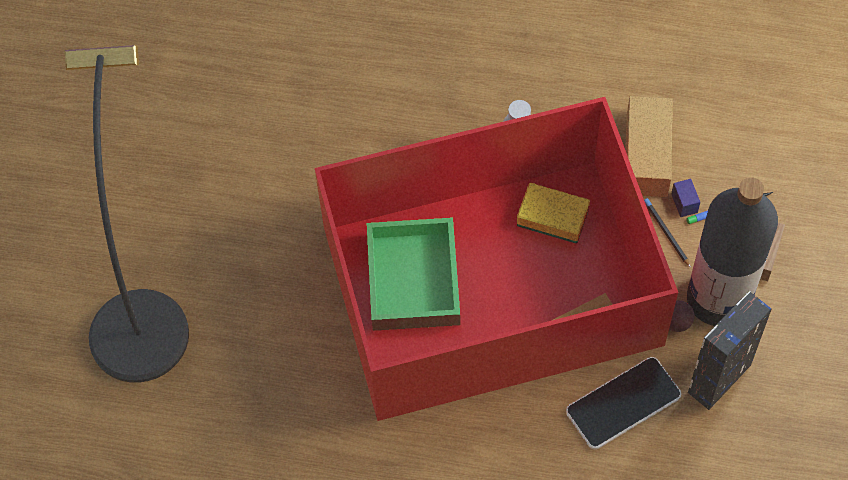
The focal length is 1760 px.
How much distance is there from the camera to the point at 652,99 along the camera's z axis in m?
2.488

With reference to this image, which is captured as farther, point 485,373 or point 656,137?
point 656,137

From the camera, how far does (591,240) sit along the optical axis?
2446 millimetres

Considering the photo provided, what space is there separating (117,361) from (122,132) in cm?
36.7

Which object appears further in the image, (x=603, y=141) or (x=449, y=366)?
(x=603, y=141)

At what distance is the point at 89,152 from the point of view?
99.67 inches

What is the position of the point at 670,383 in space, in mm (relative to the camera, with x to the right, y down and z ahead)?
(327, 190, 2342)

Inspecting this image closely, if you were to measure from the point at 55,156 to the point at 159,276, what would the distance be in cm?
25.2

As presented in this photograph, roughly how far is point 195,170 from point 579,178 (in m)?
0.546

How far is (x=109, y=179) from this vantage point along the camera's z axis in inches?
98.85

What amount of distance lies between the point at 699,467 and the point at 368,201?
0.572m

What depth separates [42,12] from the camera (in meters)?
2.643

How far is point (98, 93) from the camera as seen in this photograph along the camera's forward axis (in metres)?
2.189

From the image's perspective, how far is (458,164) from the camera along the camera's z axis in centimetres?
240.0

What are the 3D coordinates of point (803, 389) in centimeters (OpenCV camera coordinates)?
(50.4, 19.8, 234.3)

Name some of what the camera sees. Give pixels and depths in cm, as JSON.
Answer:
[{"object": "pencil", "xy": [666, 231], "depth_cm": 244.5}, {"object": "tray", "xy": [413, 274], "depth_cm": 242.6}]

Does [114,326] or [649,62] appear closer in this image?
[114,326]

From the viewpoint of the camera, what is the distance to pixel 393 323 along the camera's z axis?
2.375 metres
